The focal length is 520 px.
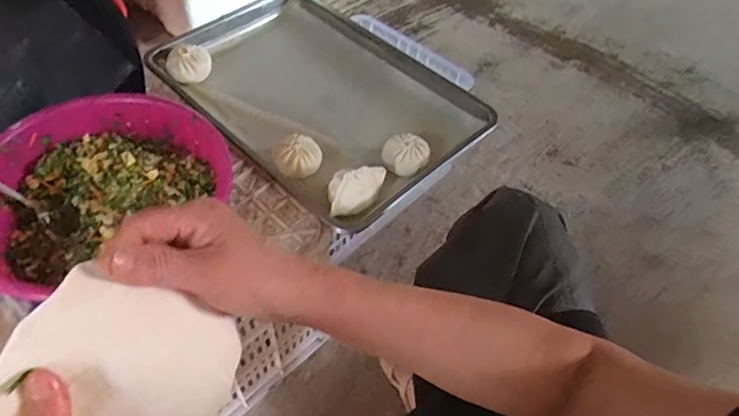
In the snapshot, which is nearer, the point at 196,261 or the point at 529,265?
the point at 196,261

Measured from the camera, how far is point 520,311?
15.01 inches

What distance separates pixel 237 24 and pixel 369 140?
42.2cm

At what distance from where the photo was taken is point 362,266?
1122 mm

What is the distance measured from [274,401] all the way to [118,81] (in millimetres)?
633

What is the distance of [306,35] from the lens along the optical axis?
1221 millimetres

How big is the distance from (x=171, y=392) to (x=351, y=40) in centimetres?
101.2

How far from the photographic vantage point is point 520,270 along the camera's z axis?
1.907 feet

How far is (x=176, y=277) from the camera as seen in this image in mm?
299

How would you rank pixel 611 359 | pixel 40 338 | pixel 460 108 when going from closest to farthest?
pixel 40 338, pixel 611 359, pixel 460 108

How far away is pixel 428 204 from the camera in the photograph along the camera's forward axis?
130.8cm

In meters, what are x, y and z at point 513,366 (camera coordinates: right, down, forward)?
(0.099, 0.109, 0.356)

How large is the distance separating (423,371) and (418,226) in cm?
87.8

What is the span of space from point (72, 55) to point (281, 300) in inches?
30.72

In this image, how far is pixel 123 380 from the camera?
289 millimetres

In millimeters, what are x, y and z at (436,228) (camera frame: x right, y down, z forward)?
(157, 48, 1221)

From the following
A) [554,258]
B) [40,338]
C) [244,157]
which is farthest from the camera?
[244,157]

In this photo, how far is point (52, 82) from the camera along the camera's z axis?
872 mm

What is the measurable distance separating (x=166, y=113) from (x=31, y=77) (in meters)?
0.269

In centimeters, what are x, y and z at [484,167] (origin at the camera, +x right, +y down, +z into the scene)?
(30.2, -10.7, 135.5)

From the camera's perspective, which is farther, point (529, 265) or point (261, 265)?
point (529, 265)

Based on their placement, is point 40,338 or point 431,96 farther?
point 431,96

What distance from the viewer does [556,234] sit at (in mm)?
576
